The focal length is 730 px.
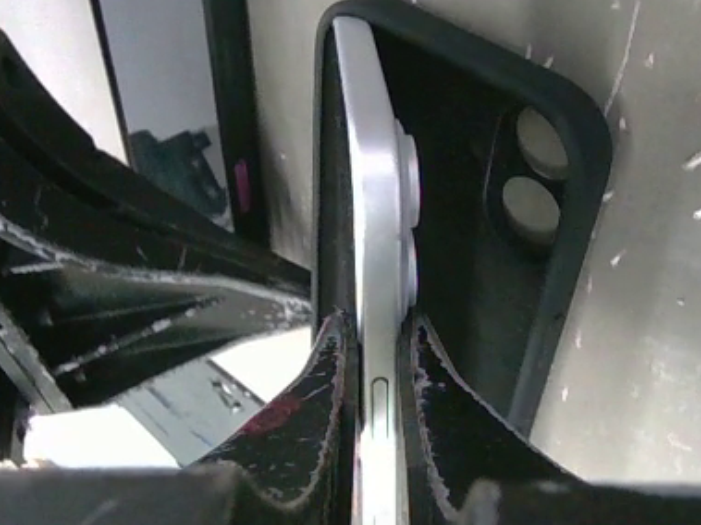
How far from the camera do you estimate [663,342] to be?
0.144 m

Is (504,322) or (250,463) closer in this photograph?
(250,463)

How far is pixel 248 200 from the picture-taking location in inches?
9.27

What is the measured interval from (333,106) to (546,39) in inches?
2.33

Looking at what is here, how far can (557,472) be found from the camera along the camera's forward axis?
0.078 m

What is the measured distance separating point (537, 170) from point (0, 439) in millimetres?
155

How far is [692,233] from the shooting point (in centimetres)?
12.7

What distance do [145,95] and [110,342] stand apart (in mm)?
87

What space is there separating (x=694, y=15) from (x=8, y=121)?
0.143 meters

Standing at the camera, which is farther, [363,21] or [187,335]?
[187,335]

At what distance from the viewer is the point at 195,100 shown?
221mm

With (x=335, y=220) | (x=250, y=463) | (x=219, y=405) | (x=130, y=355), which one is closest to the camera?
(x=250, y=463)

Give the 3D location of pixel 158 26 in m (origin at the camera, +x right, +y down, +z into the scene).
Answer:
(-0.057, -0.070, 0.217)

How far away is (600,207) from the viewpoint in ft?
0.462

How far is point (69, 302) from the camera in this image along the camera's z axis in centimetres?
19.8

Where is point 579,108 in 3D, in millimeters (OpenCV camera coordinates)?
(42, -28, 127)

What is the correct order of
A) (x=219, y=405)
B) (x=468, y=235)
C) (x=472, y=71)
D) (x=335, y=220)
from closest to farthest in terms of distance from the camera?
(x=472, y=71) < (x=468, y=235) < (x=335, y=220) < (x=219, y=405)

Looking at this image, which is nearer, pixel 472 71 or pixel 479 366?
pixel 472 71

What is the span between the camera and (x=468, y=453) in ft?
0.262

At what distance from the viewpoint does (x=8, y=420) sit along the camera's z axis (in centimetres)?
20.1

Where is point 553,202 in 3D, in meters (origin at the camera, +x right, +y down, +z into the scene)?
(0.041, -0.012, 0.143)

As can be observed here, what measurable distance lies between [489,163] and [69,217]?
0.098 meters

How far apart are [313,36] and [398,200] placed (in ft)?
0.294
